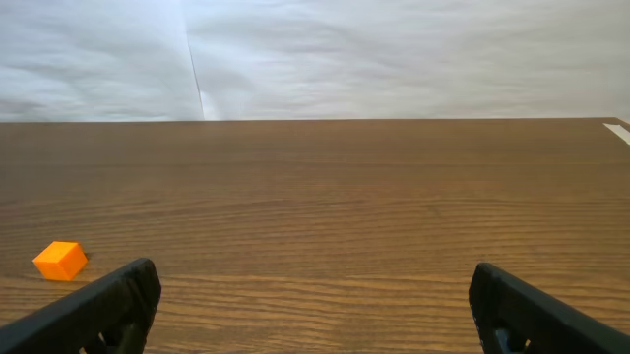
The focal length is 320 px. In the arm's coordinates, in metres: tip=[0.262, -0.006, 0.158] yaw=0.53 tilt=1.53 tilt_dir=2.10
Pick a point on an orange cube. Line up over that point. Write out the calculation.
Orange cube: pixel (60, 261)
Going straight down, the gripper lands: below the image
Error right in the image ~ -0.247 m
Error up in the image ~ 0.148 m
Image right, in the arm's axes = (cos(yaw), sin(yaw)) = (cos(0.53), sin(0.53)) = (0.863, 0.506)
Image up, in the arm's axes = (-sin(yaw), cos(yaw)) = (-0.506, 0.863)
Move = error right * image right + error up * image up = -0.247 * (0.863, 0.506) + 0.148 * (-0.506, 0.863) = (-0.288, 0.003) m
New position = tip + move = (0.262, -0.006) + (-0.288, 0.003) = (-0.026, -0.003) m
Length of the move = sqrt((-0.288)**2 + 0.003**2) = 0.288 m
Lined up before the move (within 0.02 m)? 0.288 >= 0.02, so no
